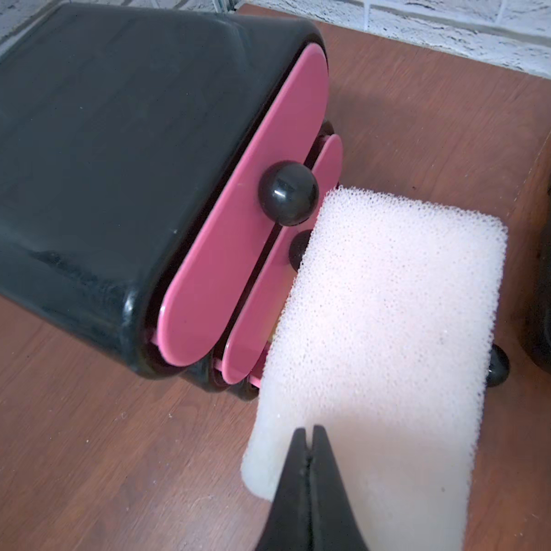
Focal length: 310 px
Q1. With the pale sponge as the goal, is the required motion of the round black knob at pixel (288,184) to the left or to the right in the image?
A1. right

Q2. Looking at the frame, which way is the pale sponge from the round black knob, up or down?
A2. down

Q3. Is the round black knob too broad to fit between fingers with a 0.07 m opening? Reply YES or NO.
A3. NO

